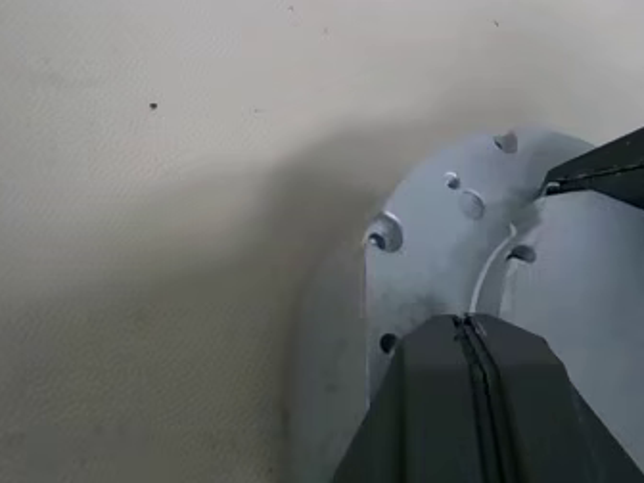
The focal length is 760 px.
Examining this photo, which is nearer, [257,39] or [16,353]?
[16,353]

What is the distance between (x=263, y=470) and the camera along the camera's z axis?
0.390 feet

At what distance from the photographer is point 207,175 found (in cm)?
13.3

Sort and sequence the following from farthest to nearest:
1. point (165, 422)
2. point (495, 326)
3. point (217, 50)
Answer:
1. point (217, 50)
2. point (165, 422)
3. point (495, 326)

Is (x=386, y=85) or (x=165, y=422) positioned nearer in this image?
(x=165, y=422)

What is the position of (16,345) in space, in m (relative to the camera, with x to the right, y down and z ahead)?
(-0.042, 0.015, 0.109)

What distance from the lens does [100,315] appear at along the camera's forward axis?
115mm

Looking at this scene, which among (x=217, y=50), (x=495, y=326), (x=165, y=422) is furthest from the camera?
(x=217, y=50)

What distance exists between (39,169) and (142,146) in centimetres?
1.7

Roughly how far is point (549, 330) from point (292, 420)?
0.044 meters

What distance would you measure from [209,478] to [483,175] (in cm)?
6.5

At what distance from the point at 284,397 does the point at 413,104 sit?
7.1 cm

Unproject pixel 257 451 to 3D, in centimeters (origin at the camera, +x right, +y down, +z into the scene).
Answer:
(-1.0, 3.3, 12.0)

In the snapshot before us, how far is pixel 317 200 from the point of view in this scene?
0.142 metres

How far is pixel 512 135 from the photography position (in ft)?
0.434

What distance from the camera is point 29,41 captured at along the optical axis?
0.412 ft

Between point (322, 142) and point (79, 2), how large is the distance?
1.90 inches

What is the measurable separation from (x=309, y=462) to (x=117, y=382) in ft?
0.101

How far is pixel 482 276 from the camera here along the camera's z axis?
0.373 ft

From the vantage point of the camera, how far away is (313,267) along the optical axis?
0.137 m

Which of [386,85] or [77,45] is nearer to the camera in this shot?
[77,45]

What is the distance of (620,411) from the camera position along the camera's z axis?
0.113 metres

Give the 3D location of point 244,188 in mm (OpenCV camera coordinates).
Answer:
(-13, -9, 135)
